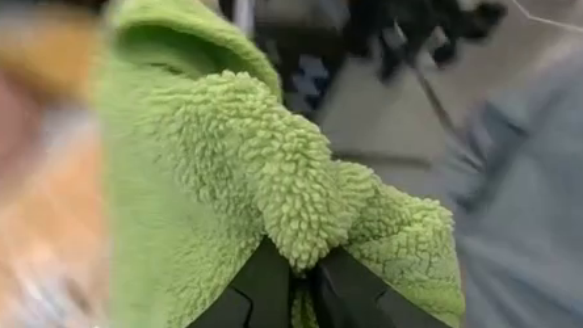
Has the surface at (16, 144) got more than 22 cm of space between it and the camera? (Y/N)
Y
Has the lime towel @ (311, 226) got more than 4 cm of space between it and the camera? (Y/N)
Y
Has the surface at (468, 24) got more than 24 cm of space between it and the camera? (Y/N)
Y
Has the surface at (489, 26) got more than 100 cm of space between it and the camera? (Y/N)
N
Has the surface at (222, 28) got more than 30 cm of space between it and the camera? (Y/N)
N
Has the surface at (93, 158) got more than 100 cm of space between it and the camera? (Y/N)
N
